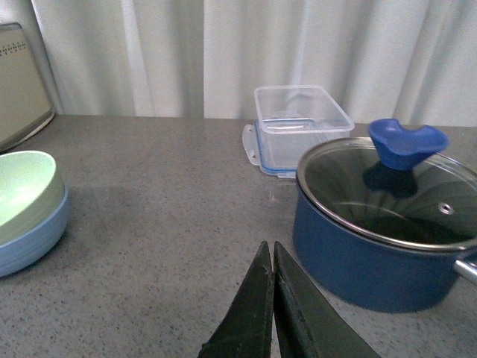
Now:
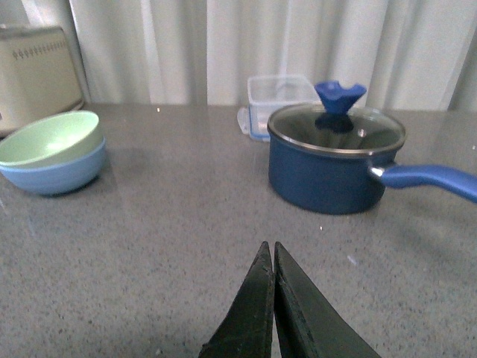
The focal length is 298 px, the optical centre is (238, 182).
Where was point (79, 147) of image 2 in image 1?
[24, 218]
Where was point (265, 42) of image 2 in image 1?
[275, 44]
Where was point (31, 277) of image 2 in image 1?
out of view
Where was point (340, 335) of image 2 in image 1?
on the gripper
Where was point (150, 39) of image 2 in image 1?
[133, 39]
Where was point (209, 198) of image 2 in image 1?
[213, 279]
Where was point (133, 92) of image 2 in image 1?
[115, 101]
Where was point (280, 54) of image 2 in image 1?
[293, 58]
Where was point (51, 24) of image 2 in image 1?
[6, 20]
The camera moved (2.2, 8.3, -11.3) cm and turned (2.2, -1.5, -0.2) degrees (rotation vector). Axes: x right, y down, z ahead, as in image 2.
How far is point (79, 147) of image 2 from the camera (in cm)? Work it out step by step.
Same point in image 1: (24, 218)
Lens distortion: small
With the camera's turn undone = (24, 218) rotated by (-2.2, 1.5, 0.2) degrees = (34, 228)
Disparity in y = 228 - 147 = 81 px
Pixels from centre = 228 - 182 = 46 px
Depth = (focal length · move down - pixels from centre · move ahead) / disparity = (298 · 8.3 - 46 · (-11.3)) / 81 = (2473.4 - (-519.8)) / 81 = 2993.2 / 81 = 37.0 cm
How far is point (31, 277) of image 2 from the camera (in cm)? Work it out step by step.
Same point in image 1: out of view, so can't triangulate
Depth ≈ 28.0 cm
